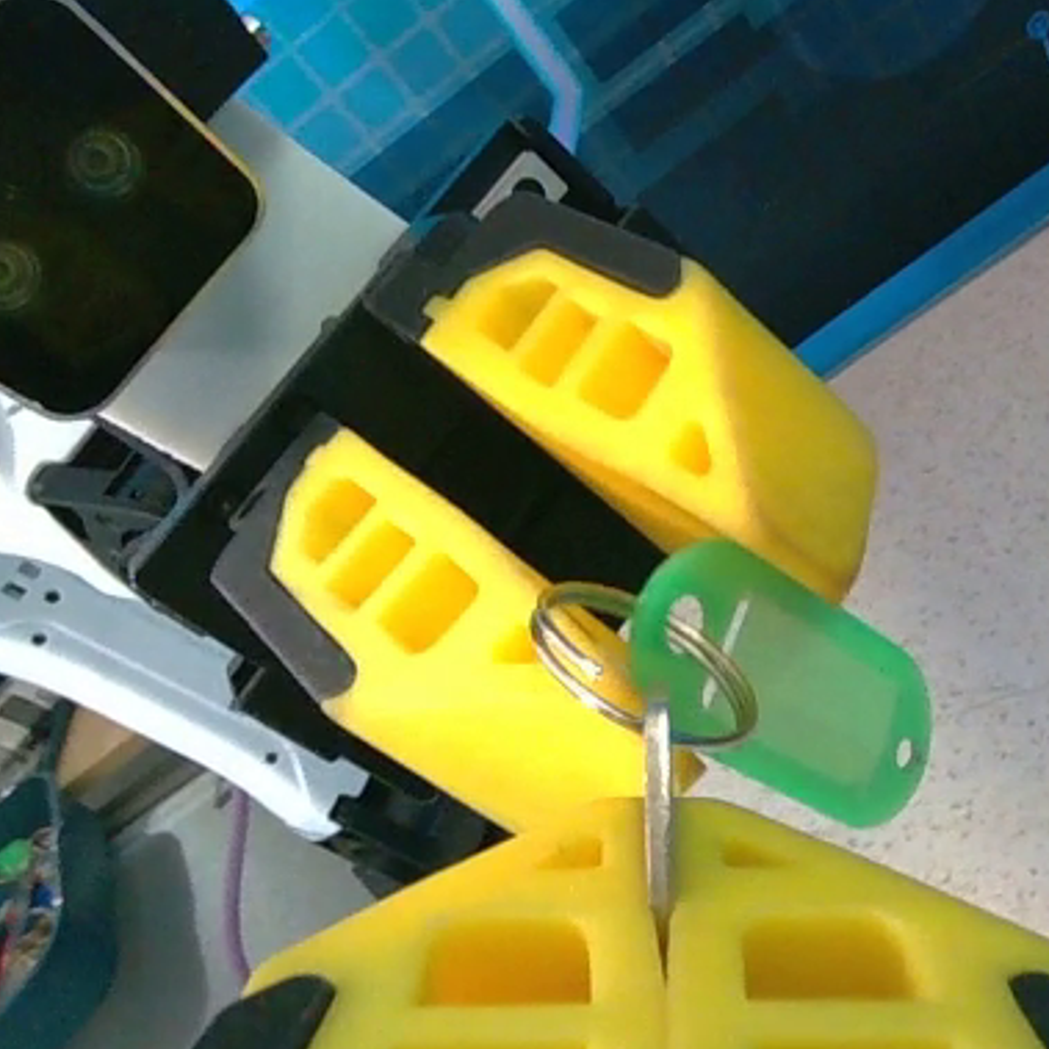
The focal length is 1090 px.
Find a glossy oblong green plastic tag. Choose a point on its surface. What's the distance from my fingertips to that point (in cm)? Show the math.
Where the fingertips would meet: at (667, 856), depth ≈ 9.3 cm
Glossy oblong green plastic tag: at (842, 740), depth ≈ 11.1 cm
Forward = object depth − fingertip depth = 11.1 − 9.3 = 1.8 cm
Right of the fingertips ≈ 1.8 cm
Down from the fingertips ≈ -0.5 cm
Distance = √(forward² + right² + down²) = √(1.8² + 1.8² + (-0.5)²) = 2.6 cm
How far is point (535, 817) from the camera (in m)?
0.117
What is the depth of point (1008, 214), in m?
0.787
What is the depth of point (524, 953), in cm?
7.3
